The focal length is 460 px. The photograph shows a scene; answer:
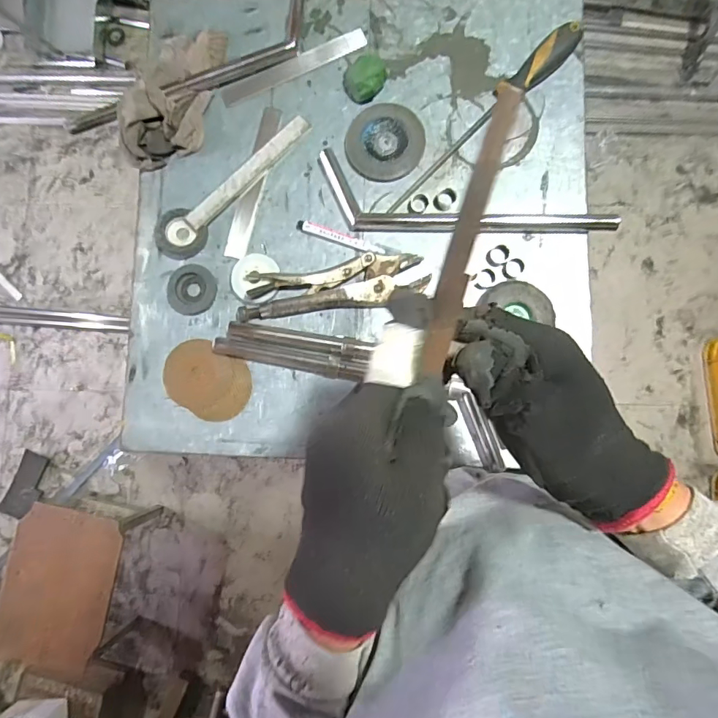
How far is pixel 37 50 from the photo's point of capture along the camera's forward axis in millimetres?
1580

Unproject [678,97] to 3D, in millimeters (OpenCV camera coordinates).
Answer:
(1030, -844, 1477)

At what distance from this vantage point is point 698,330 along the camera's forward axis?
1.389 metres

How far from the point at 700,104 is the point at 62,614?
7.818ft

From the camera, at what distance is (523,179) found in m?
0.549

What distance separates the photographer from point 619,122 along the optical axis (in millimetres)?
1441

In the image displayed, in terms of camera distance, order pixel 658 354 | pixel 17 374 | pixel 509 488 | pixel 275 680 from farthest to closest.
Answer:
pixel 17 374
pixel 658 354
pixel 509 488
pixel 275 680

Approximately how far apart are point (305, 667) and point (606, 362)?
4.846 feet

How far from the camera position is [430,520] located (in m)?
0.248

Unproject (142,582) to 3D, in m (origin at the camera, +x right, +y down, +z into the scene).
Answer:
(-0.673, 0.693, 1.420)

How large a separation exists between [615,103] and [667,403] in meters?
0.943

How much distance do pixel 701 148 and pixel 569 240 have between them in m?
1.290

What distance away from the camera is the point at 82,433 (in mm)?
1487

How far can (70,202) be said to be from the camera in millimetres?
1589

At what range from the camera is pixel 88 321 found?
1.560 metres

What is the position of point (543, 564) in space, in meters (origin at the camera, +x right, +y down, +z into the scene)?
(0.111, 0.123, 0.275)

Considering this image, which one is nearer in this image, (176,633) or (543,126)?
(543,126)

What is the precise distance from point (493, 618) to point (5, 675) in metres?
1.863

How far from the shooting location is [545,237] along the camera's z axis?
0.540 meters

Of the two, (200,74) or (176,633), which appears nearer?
(200,74)

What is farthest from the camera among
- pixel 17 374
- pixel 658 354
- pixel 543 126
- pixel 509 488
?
pixel 17 374

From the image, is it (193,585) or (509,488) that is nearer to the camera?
(509,488)

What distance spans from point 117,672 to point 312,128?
1560 millimetres
